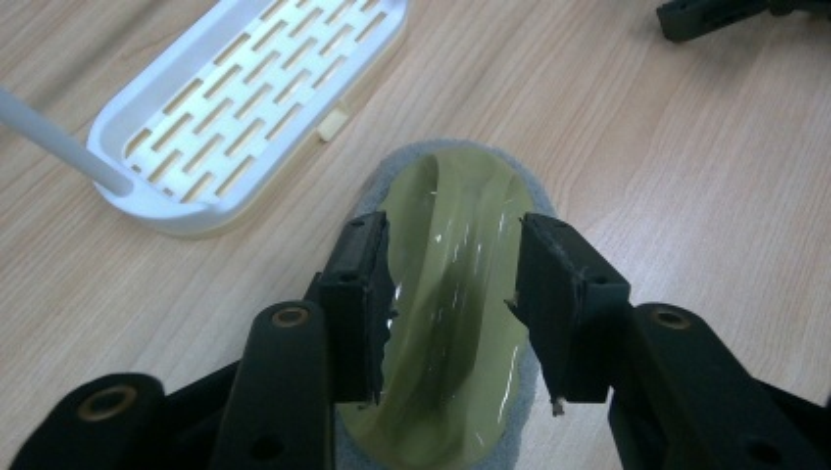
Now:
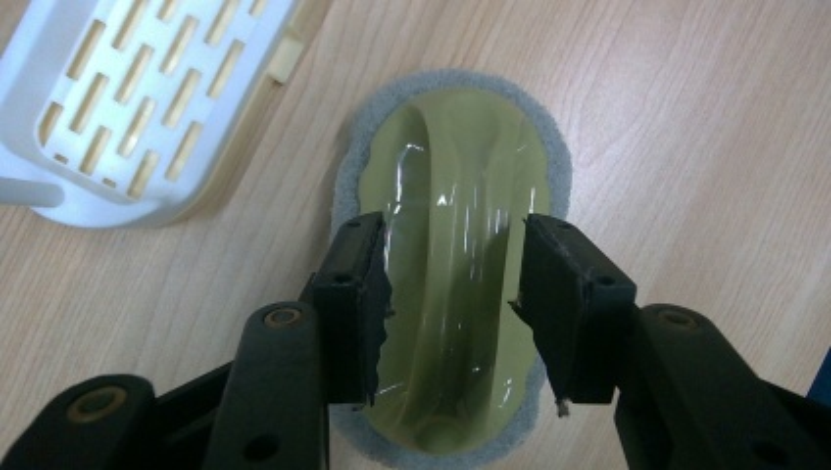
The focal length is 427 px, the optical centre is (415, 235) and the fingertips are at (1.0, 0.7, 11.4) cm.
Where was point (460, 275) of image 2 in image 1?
[444, 301]
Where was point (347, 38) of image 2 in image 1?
[383, 117]
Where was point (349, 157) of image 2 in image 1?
[371, 193]
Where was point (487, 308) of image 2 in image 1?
[468, 327]
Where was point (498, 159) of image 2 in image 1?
[490, 196]
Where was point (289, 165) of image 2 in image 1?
[317, 204]
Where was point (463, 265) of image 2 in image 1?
[448, 291]
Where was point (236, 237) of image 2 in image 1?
[259, 257]
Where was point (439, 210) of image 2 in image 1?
[435, 246]
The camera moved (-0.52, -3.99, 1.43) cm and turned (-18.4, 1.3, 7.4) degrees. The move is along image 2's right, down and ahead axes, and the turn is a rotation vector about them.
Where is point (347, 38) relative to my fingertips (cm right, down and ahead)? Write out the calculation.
In image 1: (383, 117)
Lens distortion: small
Corrected for the turn = (383, 117) rotated by (18.4, -1.3, -7.4) degrees = (340, -44)
Parallax in y = -44 − 38 = -82 px
Pixels from centre = -44 − 235 = -279 px
Depth = (focal length × move down − pixels from centre × move ahead) ÷ parallax = (427 × (-3.99) − (-279) × 1.43) ÷ (-82) = (-1703.73 − (-398.97)) ÷ (-82) = -1304.76 ÷ (-82) = 15.9 cm
Right of the camera = (x − centre x) × depth ÷ focal length = (347 − 415) × 15.9 ÷ 427 = -2.5 cm
Down from the camera = (y − centre y) × depth ÷ focal length = (38 − 235) × 15.9 ÷ 427 = -7.3 cm
From the fingertips = (right, down, depth) − fingertips = (-2.5, -7.3, 15.9) − (1.0, 0.7, 11.4) = (-3.5, -8.0, 4.5) cm
If I closed now, would that point be between the fingertips? no
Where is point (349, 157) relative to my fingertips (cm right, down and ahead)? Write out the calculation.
In image 1: (371, 193)
Lens distortion: small
Corrected for the turn = (371, 193) rotated by (18.4, -1.3, -7.4) degrees = (342, 52)
Parallax in y = 52 − 157 = -105 px
Pixels from centre = 52 − 235 = -183 px
Depth = (focal length × move down − pixels from centre × move ahead) ÷ parallax = (427 × (-3.99) − (-183) × 1.43) ÷ (-105) = (-1703.73 − (-261.69)) ÷ (-105) = -1442.04 ÷ (-105) = 13.7 cm
Right of the camera = (x − centre x) × depth ÷ focal length = (349 − 415) × 13.7 ÷ 427 = -2.1 cm
Down from the camera = (y − centre y) × depth ÷ focal length = (157 − 235) × 13.7 ÷ 427 = -2.5 cm
From the fingertips = (right, down, depth) − fingertips = (-2.1, -2.5, 13.7) − (1.0, 0.7, 11.4) = (-3.1, -3.2, 2.3) cm
If I closed now, would that point be between the fingertips? no
